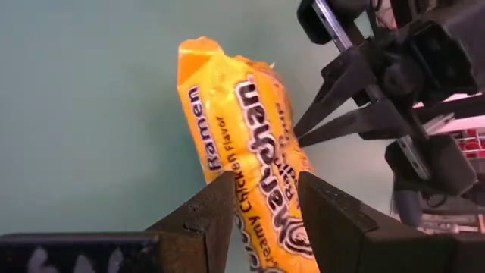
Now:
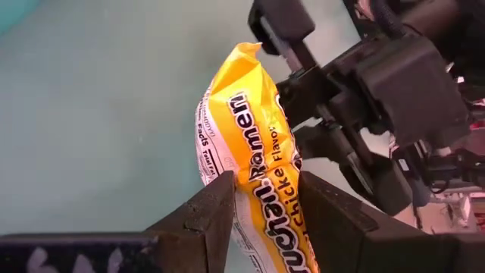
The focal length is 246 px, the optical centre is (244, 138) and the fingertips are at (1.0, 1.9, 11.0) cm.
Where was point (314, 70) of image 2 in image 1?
[369, 42]
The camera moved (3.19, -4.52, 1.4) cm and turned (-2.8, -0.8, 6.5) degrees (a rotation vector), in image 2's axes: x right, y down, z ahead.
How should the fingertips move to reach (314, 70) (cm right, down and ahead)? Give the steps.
In image 1: (369, 42)
Lens distortion: small
Corrected for the turn = (369, 42) rotated by (2.8, 0.8, -6.5) degrees = (363, 13)
Shift in y = 13 - 70 = -57 px
Pixels from centre = 13 - 138 = -125 px
Depth = (focal length * move down - pixels from centre * move ahead) / shift = (246 * (-4.52) - (-125) * 1.4) / (-57) = (-1111.92 - (-175)) / (-57) = -936.92 / (-57) = 16.4 cm
Right of the camera = (x - centre x) * depth / focal length = (314 - 244) * 16.4 / 246 = 4.7 cm
Down from the camera = (y - centre y) * depth / focal length = (70 - 138) * 16.4 / 246 = -4.5 cm
From the fingertips = (right, down, depth) - fingertips = (4.7, -4.5, 16.4) - (1.0, 1.9, 11.0) = (3.7, -6.4, 5.4) cm
Would closing now pinch that exact spot? no
